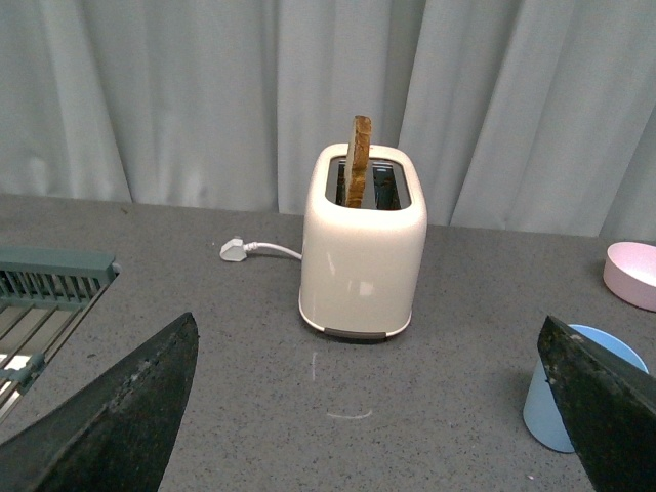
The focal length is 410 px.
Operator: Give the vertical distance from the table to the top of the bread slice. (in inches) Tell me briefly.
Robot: It reaches 9.1 inches.
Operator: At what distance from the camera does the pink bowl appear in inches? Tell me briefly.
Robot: Close to 24.1 inches.
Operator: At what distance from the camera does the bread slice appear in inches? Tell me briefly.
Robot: Close to 15.7 inches.
